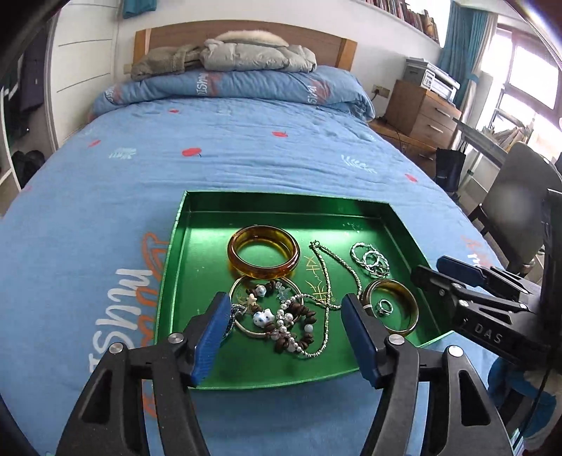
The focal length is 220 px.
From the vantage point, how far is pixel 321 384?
0.150 m

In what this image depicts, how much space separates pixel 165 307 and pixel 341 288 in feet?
0.574

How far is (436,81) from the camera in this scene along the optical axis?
1001mm

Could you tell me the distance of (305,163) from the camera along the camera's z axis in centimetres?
42.4

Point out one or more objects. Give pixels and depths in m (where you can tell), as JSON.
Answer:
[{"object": "amber bangle", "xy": [263, 254]}, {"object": "green tray", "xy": [176, 281], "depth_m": 0.190}, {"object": "silver chain", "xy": [328, 274]}, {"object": "blue bedspread", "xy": [246, 147], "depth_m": 0.432}]

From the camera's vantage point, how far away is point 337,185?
39.1 cm

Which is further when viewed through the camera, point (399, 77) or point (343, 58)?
point (399, 77)

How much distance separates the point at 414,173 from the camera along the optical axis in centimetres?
56.4

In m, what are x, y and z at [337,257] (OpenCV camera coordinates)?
(0.061, 0.022, 0.252)

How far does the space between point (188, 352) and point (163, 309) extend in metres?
0.100

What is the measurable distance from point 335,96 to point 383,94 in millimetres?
828

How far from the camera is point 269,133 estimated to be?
1.724 feet

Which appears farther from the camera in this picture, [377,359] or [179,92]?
[179,92]

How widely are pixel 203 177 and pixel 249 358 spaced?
281 millimetres

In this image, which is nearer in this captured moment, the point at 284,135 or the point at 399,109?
the point at 284,135

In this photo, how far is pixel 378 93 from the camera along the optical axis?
1.351 meters

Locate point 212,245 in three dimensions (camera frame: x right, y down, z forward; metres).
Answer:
(-0.082, 0.007, 0.234)

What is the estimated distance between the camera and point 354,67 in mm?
1181
